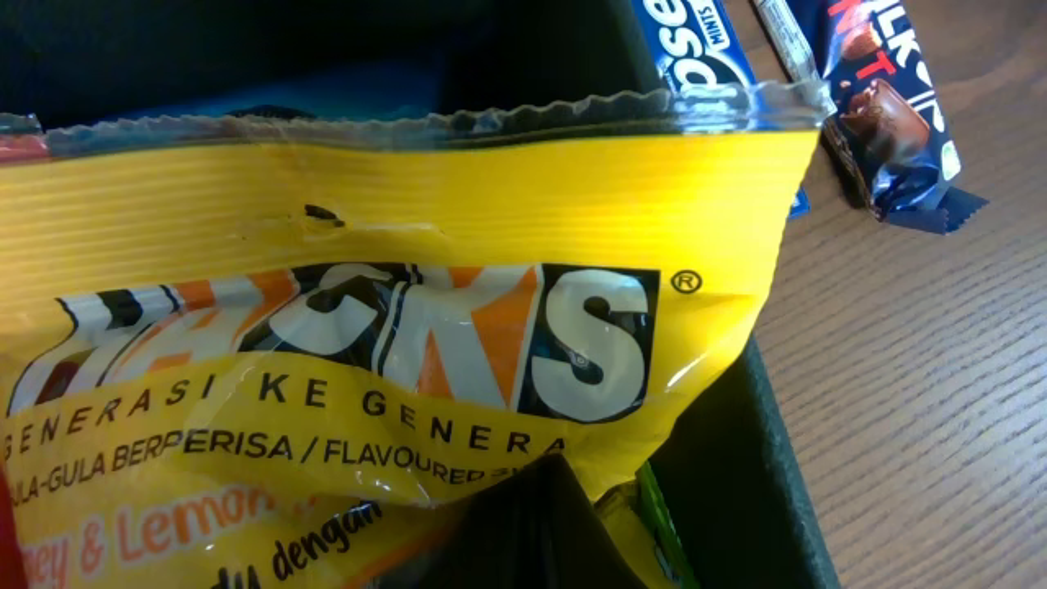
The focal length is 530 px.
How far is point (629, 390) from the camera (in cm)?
6.9
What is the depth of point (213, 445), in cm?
6.3
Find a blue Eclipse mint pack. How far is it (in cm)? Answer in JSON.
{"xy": [689, 31], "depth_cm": 13.6}
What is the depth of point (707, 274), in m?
0.07
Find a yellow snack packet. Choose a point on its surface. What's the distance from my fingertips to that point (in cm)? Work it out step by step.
Where the fingertips would meet: pixel (521, 483), depth ≈ 9.5 cm
Yellow snack packet: pixel (339, 313), depth ≈ 7.0 cm
Forward = object depth - fingertip depth = 7.0 - 9.5 = -2.5 cm
Right of the fingertips ≈ -2.4 cm
Down from the fingertips ≈ -3.1 cm
Straight-line distance = sqrt(forward^2 + right^2 + down^2) = sqrt((-2.5)^2 + (-2.4)^2 + (-3.1)^2) = 4.6 cm
